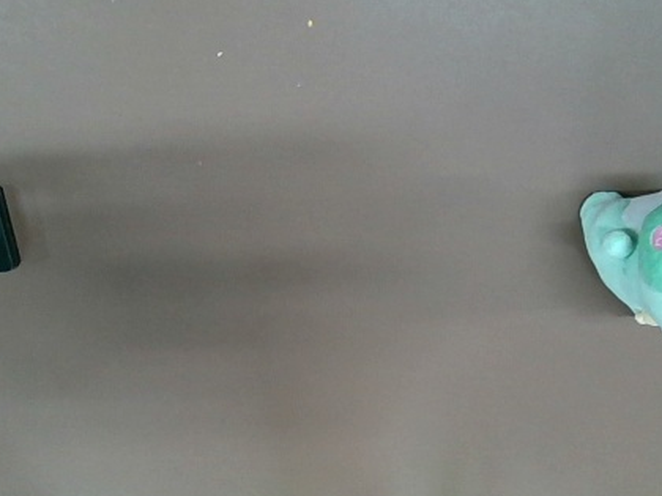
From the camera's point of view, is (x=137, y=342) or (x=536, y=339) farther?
(x=137, y=342)

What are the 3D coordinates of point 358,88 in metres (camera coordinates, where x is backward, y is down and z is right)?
(-0.543, -0.138, 0.025)

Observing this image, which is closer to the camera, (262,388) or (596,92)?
(596,92)

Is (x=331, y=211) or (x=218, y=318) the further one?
(x=218, y=318)

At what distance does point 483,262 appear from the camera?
22.87 inches

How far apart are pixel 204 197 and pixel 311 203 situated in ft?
0.33

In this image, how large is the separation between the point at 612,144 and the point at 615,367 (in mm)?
228

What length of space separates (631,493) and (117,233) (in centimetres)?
61.9

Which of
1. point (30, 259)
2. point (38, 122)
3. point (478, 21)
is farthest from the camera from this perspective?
point (30, 259)

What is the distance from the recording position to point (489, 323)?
600 mm

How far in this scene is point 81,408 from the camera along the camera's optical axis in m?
0.67

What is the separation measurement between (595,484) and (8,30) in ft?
2.42

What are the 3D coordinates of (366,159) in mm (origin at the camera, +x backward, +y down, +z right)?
(-561, -79, 33)

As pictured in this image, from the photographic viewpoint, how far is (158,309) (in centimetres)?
62.7

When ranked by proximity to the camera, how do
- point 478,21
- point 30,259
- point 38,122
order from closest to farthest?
point 478,21
point 38,122
point 30,259

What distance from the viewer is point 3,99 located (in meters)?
0.57

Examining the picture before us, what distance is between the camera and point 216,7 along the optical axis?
0.53 meters

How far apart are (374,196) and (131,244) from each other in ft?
0.80

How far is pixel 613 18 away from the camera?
50.8 centimetres

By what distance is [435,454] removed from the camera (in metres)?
0.65

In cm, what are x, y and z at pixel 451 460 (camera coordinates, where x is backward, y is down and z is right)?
(-65.5, 23.6, 13.4)

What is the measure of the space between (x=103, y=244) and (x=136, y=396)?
17.3 cm

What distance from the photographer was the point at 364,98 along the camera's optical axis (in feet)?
1.79
